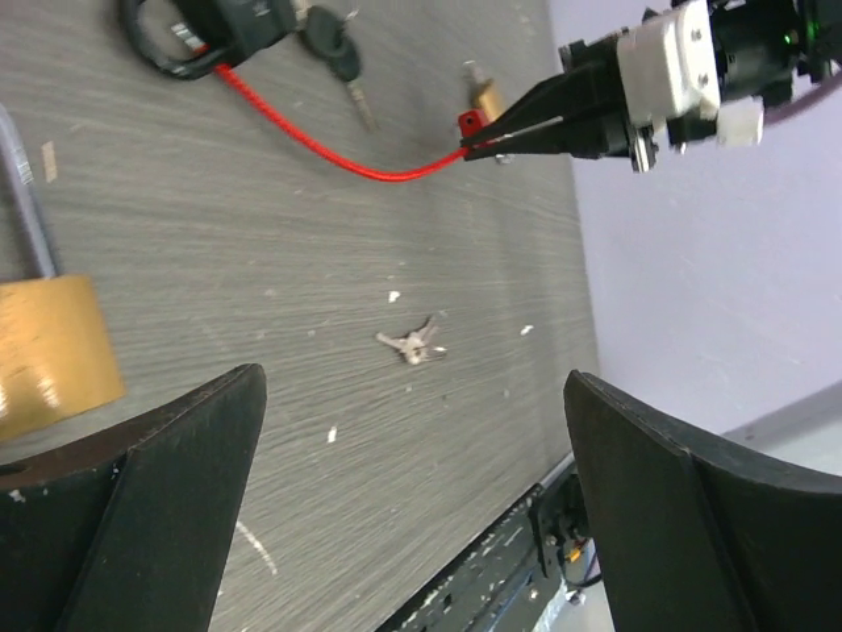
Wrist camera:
Prompt: gripper to the brass padlock at 59,371: go left or go right?
Response: left

Prompt: Robot, how far forward along the approach axis is the brass padlock at 59,371 from your fingertips in centimetres? Just the number.
Response: 0.7

Prompt: How far should the end effector advance along its axis to be level with the lock at 234,29 in centimetres? Just the number.
Response: 16.4

